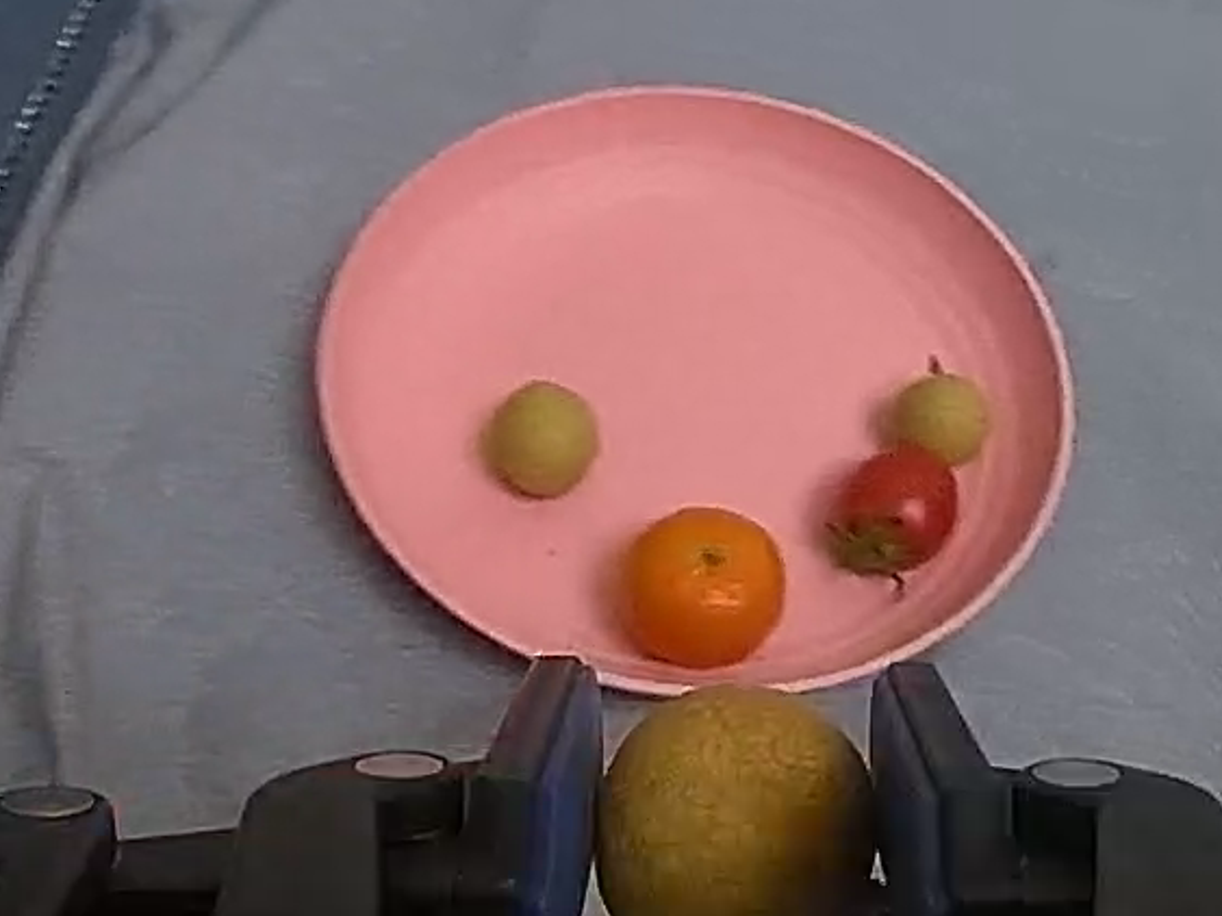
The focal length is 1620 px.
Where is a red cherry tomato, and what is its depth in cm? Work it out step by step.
Location: (899, 509)
Endpoints: (842, 566), (945, 463)
Span in pixels = √((945 - 842)² + (566 - 463)²) = 146 px
Physical span ≈ 3.7 cm
Distance from the camera = focal length × physical span / span in pixels = 1620 × 3.7 / 146 = 41.1 cm
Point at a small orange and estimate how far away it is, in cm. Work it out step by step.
Location: (704, 589)
Endpoints: (613, 592), (786, 592)
Span in pixels = 786 - 613 = 173 px
Physical span ≈ 4.1 cm
Distance from the camera = focal length × physical span / span in pixels = 1620 × 4.1 / 173 = 38.4 cm
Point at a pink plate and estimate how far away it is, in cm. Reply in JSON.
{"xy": [569, 215], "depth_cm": 47.5}
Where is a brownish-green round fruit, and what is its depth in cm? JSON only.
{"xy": [736, 838], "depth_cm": 12.5}
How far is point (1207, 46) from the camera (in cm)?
57.0
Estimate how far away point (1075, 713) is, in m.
0.396
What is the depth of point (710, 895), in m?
0.124
